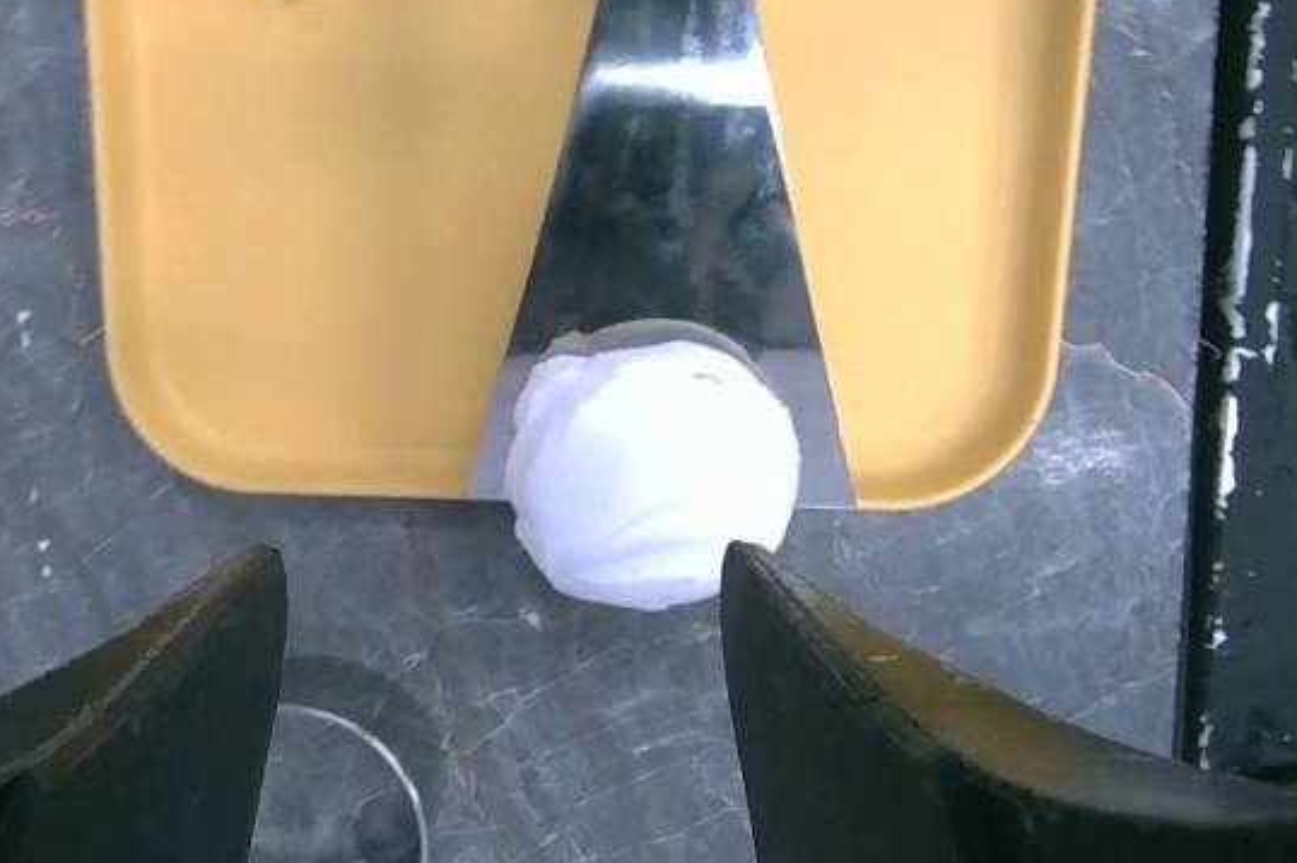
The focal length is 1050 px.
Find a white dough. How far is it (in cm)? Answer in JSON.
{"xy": [656, 451], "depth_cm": 20.3}
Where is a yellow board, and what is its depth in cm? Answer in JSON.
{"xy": [329, 114], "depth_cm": 24.6}
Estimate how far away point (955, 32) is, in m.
0.231
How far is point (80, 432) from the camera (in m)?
0.270
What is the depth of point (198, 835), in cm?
10.6
